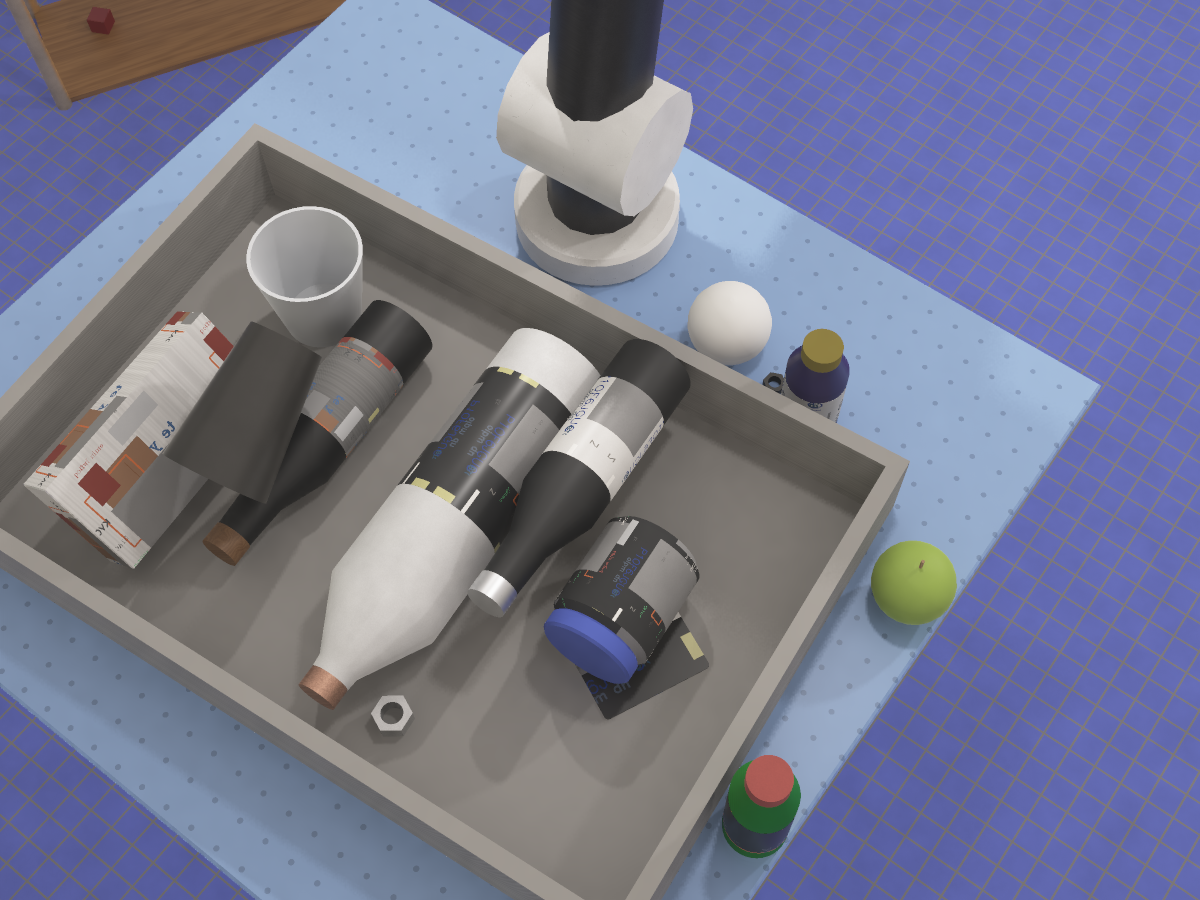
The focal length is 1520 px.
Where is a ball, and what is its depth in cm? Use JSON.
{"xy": [729, 322], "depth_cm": 116.9}
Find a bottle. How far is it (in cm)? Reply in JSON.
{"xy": [584, 466], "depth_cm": 106.4}
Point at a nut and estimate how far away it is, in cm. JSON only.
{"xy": [776, 379], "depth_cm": 121.2}
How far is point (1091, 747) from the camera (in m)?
1.71
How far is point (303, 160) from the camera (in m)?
1.23
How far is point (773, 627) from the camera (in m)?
1.11
